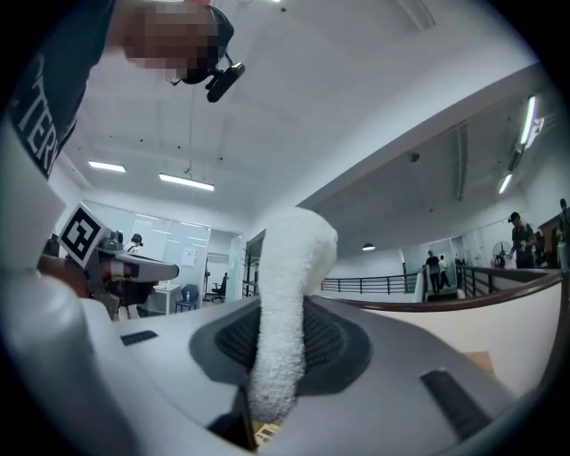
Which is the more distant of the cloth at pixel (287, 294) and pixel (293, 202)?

pixel (293, 202)

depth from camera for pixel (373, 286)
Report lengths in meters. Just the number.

4.74

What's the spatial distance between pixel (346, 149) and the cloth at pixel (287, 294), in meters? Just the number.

1.58

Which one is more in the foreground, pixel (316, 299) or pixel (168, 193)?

pixel (316, 299)

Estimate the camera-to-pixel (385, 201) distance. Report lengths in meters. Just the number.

3.45

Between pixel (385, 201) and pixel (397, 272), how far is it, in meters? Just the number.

2.86

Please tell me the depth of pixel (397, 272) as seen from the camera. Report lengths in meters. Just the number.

4.07

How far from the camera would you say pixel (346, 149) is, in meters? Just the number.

1.23

